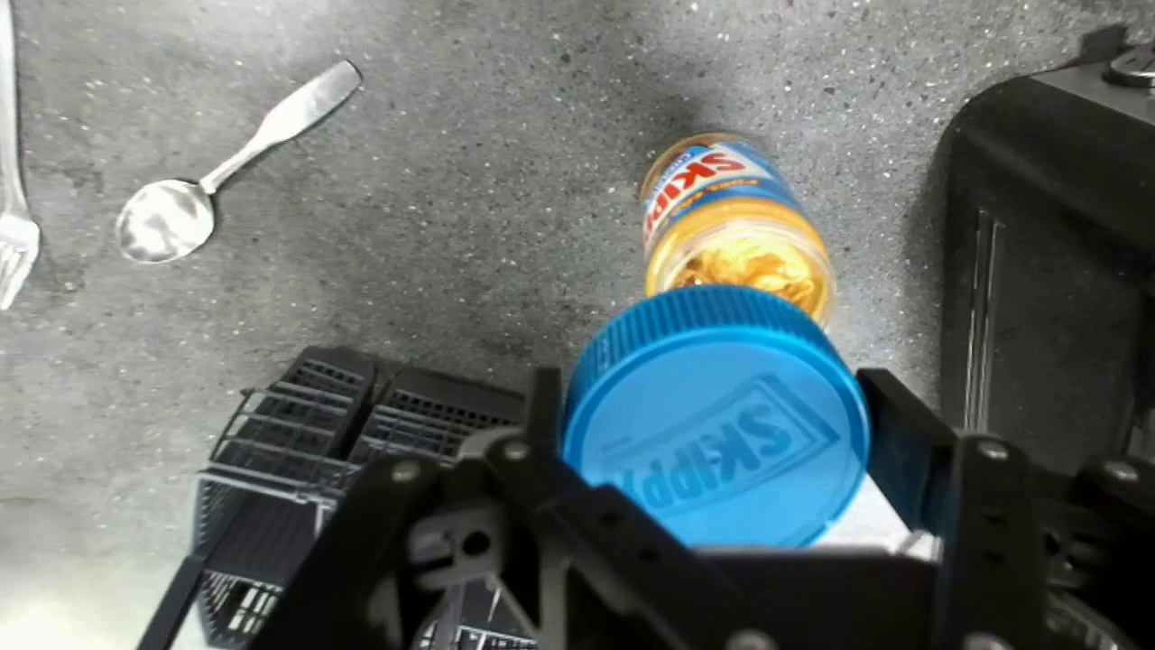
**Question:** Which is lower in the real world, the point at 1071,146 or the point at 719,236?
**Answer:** The point at 1071,146

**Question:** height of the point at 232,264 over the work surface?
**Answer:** 0.0 cm

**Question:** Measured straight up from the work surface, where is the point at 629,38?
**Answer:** 0.0 cm

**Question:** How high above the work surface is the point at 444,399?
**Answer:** 2.4 cm

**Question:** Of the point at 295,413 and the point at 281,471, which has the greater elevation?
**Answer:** The point at 281,471

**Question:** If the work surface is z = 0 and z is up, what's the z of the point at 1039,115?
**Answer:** 4.7 cm

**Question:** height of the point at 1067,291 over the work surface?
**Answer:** 10.7 cm

